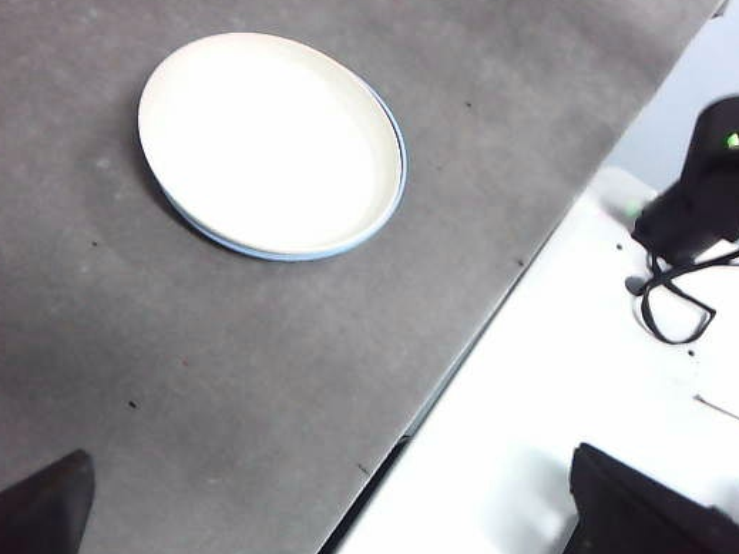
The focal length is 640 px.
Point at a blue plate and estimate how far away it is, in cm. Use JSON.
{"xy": [282, 255], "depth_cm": 47.4}
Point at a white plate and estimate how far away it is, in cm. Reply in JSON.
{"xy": [272, 144], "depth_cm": 52.1}
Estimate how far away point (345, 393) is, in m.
0.457
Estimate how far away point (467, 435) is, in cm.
46.3
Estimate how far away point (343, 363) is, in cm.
46.6
